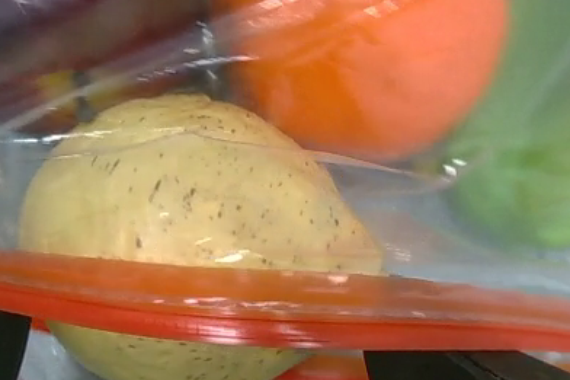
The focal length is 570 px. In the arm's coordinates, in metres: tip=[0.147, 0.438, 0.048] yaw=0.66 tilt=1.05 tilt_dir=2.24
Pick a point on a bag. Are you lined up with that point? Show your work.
Bag: at (263, 194)
Going straight down, the gripper lands at: (191, 292)
Error right in the image: about 0.018 m
Error up in the image: about 0.018 m
Image right, in the arm's axes = (cos(yaw), sin(yaw)) = (cos(0.66), sin(0.66)) = (0.790, 0.613)
Image up, in the arm's axes = (-sin(yaw), cos(yaw)) = (-0.613, 0.790)
Move = error right * image right + error up * image up = 0.018 * (0.790, 0.613) + 0.018 * (-0.613, 0.790) = (0.003, 0.025) m
New position = tip + move = (0.147, 0.438) + (0.003, 0.025) = (0.150, 0.463) m
Distance to move = sqrt(0.003^2 + 0.025^2) = 0.025 m
Lined up (within 0.02 m)? 0.025 >= 0.02, so no
